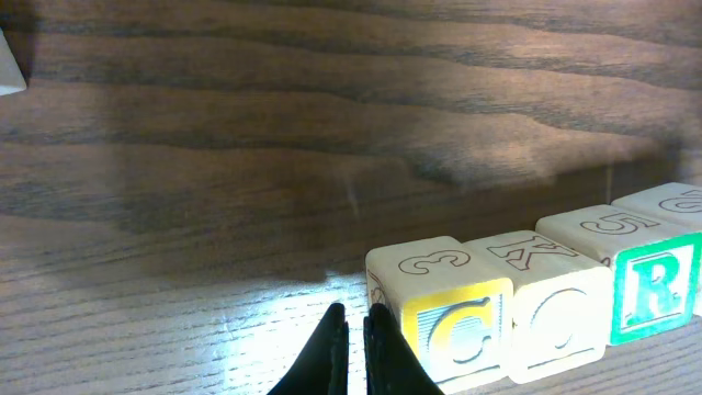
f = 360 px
the depth at the surface at (x=275, y=305)? Answer: 10.6 centimetres.
the depth at the surface at (x=239, y=177)? Answer: 9.5 centimetres.
the depth at the surface at (x=203, y=209)? Answer: 9.5 centimetres.
the depth at the surface at (x=80, y=257)? Answer: 9.0 centimetres.
the depth at the surface at (x=92, y=230)? Answer: 8.9 centimetres.
the depth at the surface at (x=672, y=79)? Answer: 12.1 centimetres.
Where along the depth axis is the surface at (x=193, y=228), counting from the camera? Answer: 9.5 centimetres.
